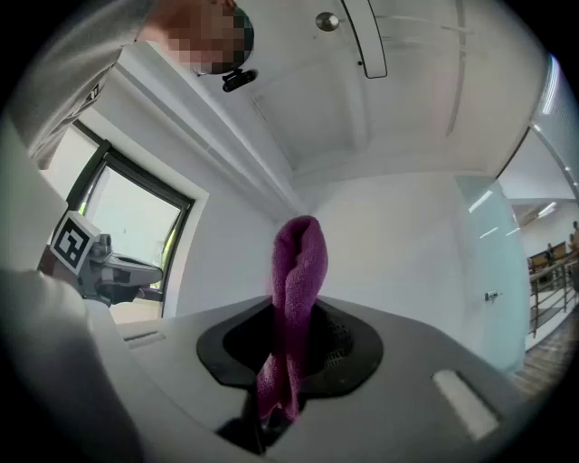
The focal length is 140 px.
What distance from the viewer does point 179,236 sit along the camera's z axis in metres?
1.017

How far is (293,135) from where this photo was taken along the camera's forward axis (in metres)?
2.026

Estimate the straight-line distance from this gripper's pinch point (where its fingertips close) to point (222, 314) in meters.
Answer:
0.052

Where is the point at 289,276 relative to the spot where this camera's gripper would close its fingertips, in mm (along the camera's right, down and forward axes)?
(7, -20, -18)

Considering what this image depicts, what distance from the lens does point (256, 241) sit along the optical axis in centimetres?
161.9

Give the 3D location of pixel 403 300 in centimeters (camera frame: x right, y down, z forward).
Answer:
(105.3, 67.7, 95.7)

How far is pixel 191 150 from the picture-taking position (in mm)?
855

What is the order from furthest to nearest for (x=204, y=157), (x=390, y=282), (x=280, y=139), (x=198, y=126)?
(x=280, y=139) → (x=390, y=282) → (x=204, y=157) → (x=198, y=126)

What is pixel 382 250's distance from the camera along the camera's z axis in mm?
1237

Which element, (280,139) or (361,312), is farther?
(280,139)

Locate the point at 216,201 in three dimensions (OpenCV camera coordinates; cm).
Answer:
(-65.8, -23.8, 112.0)

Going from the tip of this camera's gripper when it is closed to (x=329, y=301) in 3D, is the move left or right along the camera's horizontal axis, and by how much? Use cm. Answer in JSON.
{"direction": "right", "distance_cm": 3.4}

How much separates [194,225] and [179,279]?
43.1cm

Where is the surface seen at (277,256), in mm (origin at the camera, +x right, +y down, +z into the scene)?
(-9, 21, 97)

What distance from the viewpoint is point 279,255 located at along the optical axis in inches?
3.81

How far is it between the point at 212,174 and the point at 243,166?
0.311m

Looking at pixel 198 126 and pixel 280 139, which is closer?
pixel 198 126

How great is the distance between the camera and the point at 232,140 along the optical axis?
830mm

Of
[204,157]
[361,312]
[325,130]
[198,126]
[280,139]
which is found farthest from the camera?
[280,139]

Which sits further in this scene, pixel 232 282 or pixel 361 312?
pixel 232 282

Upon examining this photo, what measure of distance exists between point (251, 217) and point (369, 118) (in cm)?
209.6

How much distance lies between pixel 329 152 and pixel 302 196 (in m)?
1.019

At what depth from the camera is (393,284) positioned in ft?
3.491

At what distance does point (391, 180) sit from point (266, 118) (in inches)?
78.99

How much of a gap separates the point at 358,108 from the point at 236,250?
227.9 cm

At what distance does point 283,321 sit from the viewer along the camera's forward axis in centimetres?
7.6

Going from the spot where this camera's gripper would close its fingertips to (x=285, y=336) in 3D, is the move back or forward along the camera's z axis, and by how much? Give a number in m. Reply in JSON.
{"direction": "back", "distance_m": 0.032}
